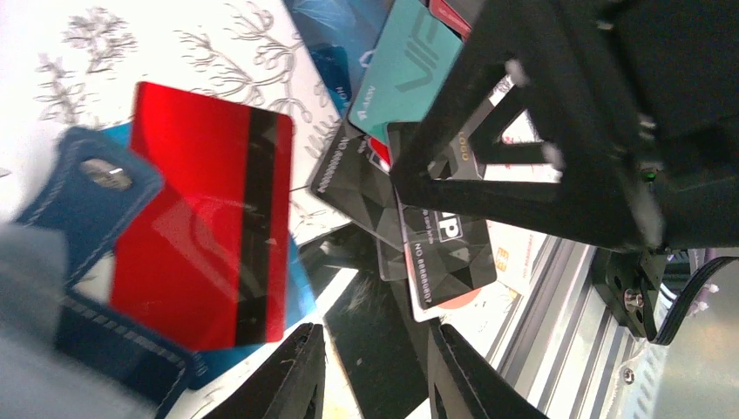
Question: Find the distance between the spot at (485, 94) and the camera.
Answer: 10.1 cm

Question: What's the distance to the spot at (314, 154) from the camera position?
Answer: 15.3 cm

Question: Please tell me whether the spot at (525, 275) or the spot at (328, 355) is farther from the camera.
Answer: the spot at (525, 275)

